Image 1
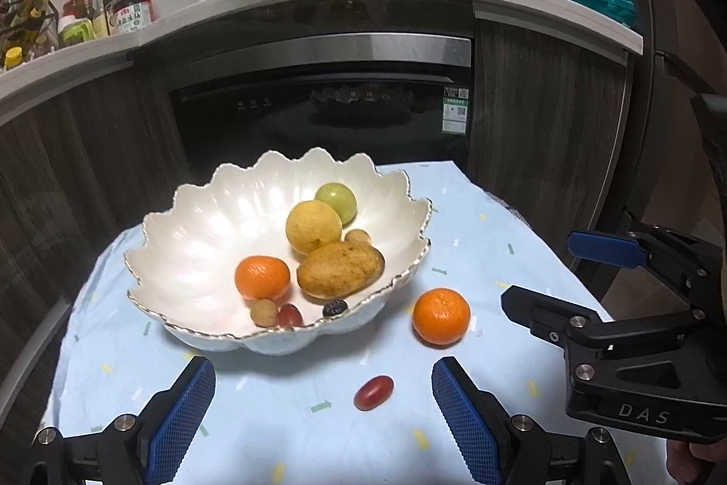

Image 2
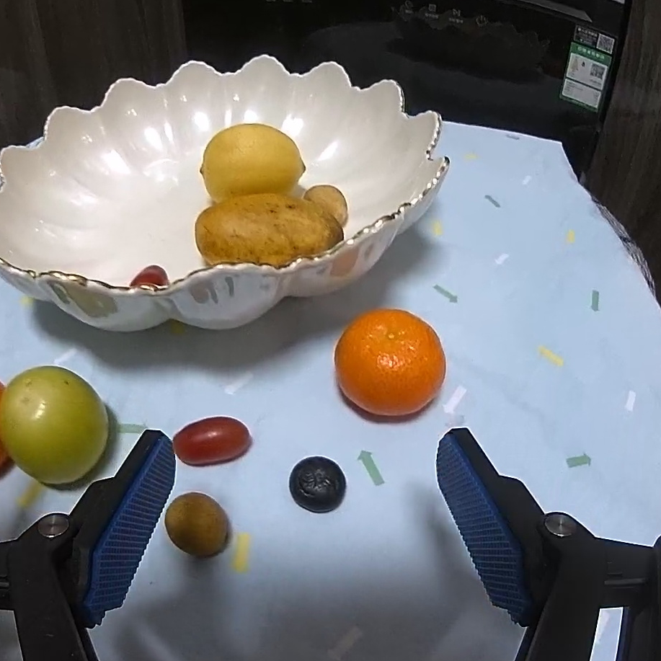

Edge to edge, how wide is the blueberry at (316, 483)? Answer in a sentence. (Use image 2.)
The real-world width of the blueberry at (316, 483) is close to 2.1 cm.

